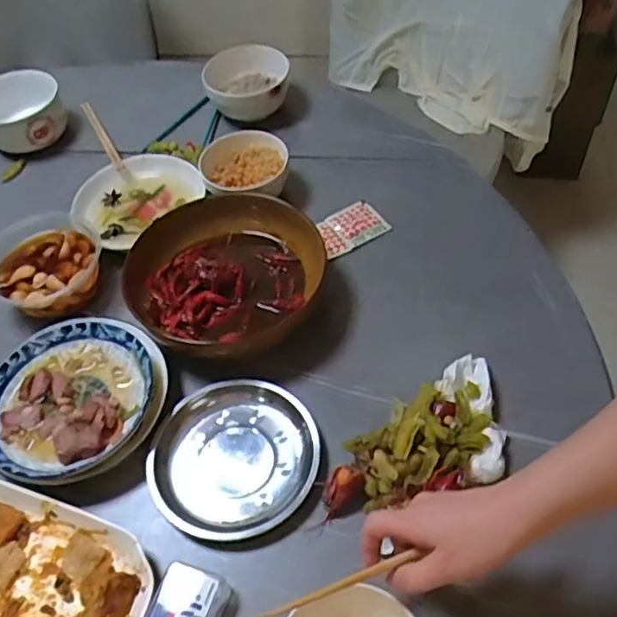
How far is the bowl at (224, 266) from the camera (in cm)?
73.2
